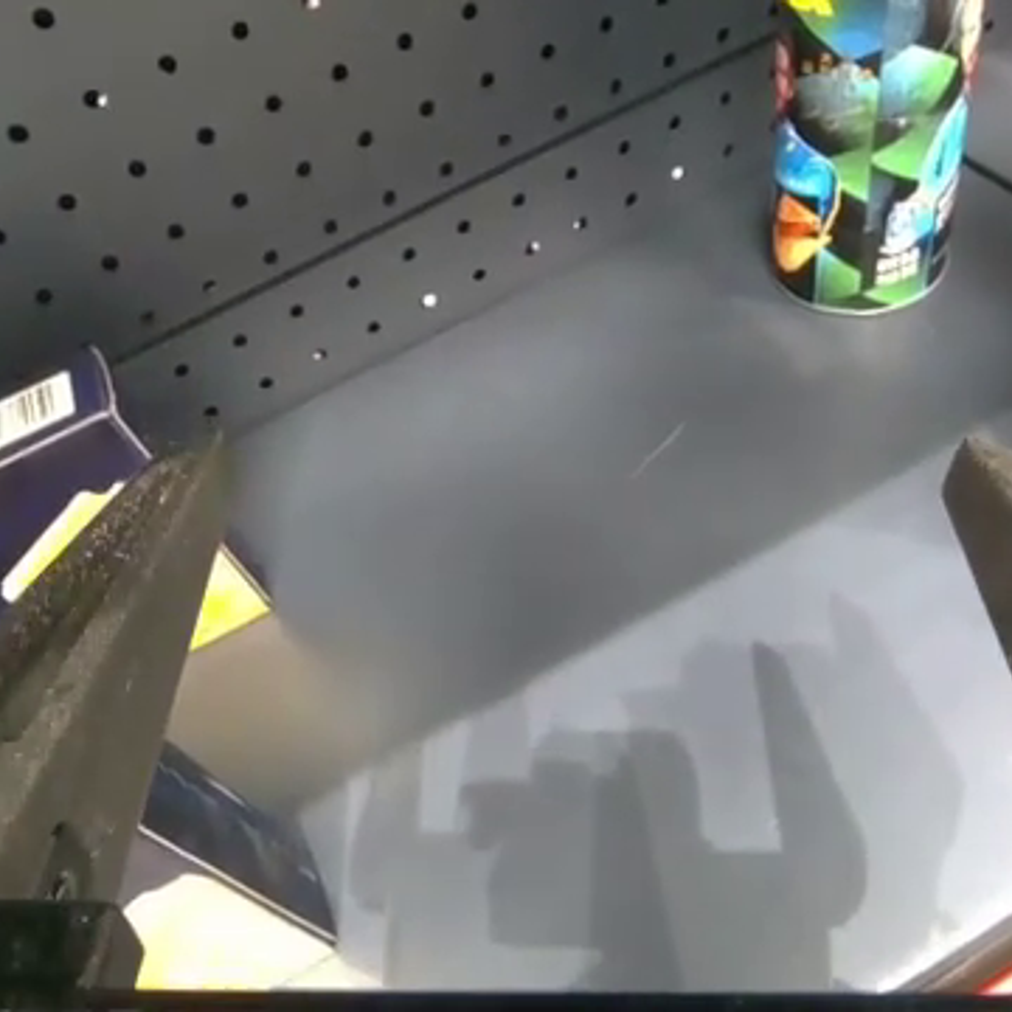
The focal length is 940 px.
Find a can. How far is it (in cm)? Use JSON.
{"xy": [875, 57], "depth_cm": 26.8}
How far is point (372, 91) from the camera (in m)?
0.313
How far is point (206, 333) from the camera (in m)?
0.343
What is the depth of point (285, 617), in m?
0.318
